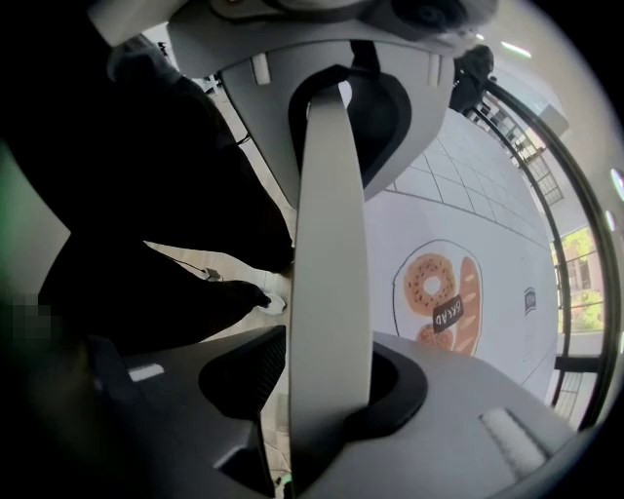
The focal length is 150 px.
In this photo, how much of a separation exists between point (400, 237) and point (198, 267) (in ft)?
3.806

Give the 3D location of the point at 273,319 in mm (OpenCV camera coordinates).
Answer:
(-224, 385, 796)

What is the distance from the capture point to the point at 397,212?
0.442 feet

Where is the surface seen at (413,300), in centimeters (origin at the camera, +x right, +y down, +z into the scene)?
(8.8, 4.2, 11.0)

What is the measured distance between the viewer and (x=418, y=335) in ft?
0.330

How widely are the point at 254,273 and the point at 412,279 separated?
0.889 meters

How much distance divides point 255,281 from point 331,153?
91.4cm

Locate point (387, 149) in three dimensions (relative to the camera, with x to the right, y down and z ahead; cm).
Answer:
(4.1, -5.6, 6.5)

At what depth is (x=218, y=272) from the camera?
2.856 ft

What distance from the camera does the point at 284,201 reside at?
0.997m

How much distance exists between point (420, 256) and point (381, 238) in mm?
43

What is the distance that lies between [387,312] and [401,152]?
113 mm

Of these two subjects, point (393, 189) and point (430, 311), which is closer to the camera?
point (430, 311)

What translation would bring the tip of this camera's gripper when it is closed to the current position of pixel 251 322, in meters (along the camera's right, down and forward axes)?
(-0.355, 0.358, 0.682)

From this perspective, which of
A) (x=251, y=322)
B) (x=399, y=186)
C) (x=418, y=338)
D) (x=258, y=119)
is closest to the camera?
(x=258, y=119)

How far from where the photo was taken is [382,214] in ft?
0.440

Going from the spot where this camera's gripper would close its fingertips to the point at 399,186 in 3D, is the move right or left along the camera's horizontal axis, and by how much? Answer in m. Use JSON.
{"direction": "right", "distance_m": 0.106}

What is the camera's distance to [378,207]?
137 millimetres

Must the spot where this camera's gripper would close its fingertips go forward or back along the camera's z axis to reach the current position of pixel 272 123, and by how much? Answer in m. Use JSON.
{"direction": "back", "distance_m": 0.055}

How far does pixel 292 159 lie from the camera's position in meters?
0.070

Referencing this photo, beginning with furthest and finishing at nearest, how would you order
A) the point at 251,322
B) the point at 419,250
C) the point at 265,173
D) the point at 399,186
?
the point at 265,173 → the point at 251,322 → the point at 399,186 → the point at 419,250

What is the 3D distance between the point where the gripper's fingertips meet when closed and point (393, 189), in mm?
161

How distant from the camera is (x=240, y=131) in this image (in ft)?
4.272

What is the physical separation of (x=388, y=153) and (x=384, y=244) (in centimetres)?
7.9

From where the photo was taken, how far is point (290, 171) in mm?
76

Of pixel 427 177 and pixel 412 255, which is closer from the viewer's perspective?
pixel 412 255

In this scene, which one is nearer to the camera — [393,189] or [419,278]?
[419,278]
